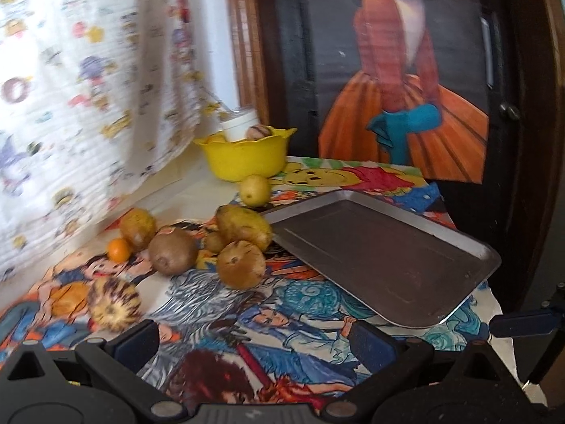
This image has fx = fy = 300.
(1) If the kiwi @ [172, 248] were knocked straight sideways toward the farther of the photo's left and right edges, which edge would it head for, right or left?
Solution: right
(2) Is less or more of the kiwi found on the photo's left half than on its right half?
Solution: more
